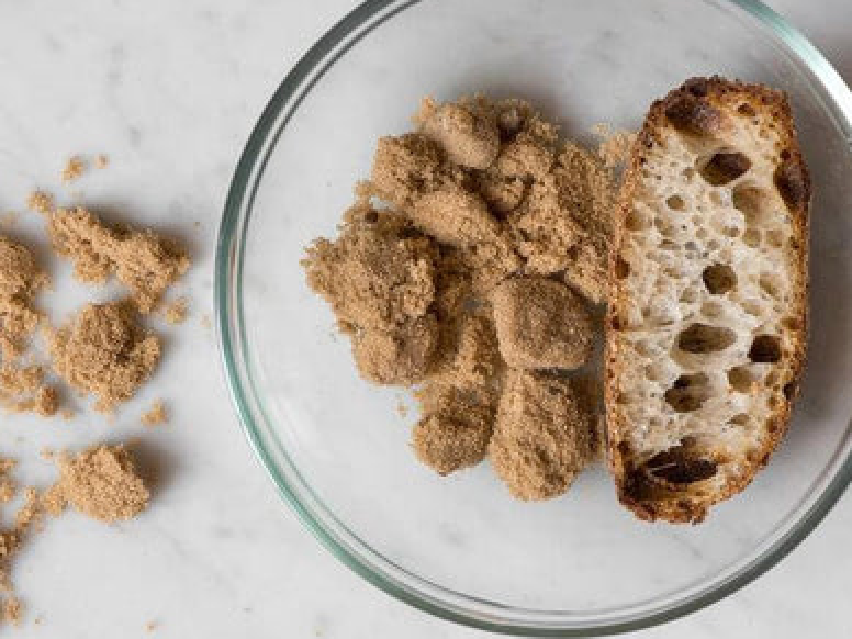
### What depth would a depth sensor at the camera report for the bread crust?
52.0 centimetres.

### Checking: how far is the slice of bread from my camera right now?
About 52.6 centimetres from the camera.

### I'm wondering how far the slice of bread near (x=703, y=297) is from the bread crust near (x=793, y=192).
Roughly 3.7 centimetres.

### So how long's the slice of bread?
Around 12.0 centimetres long.

